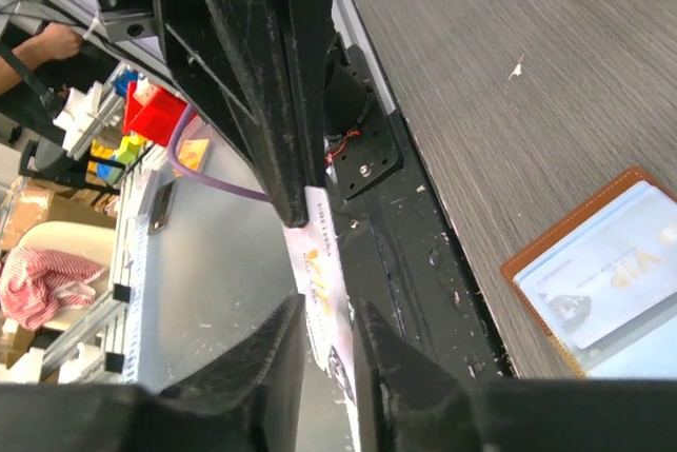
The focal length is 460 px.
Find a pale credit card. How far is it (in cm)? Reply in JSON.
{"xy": [649, 248], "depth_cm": 25.1}
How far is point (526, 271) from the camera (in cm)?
29.3
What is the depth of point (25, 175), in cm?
167.3
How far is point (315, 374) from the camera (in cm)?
39.5
